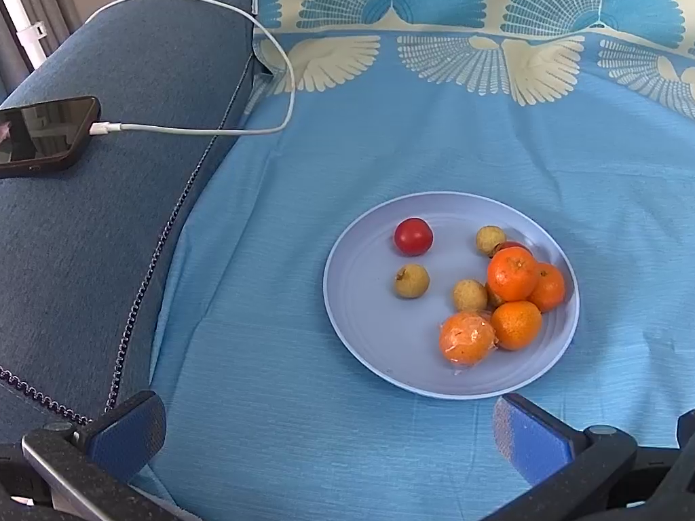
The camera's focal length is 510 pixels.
distance camera the red tomato
Give it in inches.
15.9
Could you tell me the width of the pale blue plate? Give it in inches.
7.7
From where this photo was taken, how far away is the black phone? Give it in inches.
12.0
